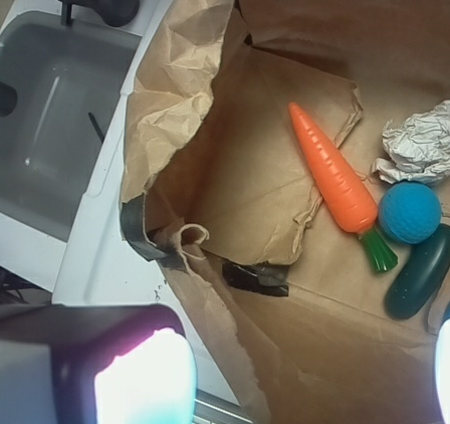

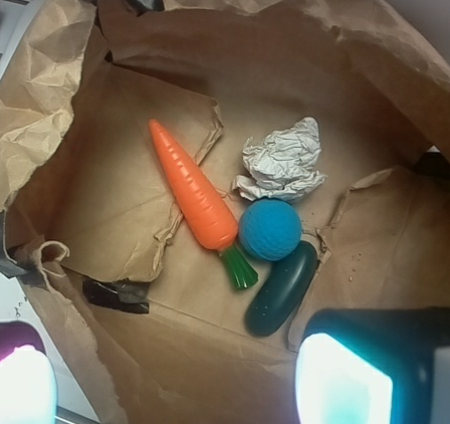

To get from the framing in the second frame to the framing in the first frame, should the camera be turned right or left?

Left

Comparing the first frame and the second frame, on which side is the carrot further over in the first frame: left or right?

Right

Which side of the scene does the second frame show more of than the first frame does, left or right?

Right

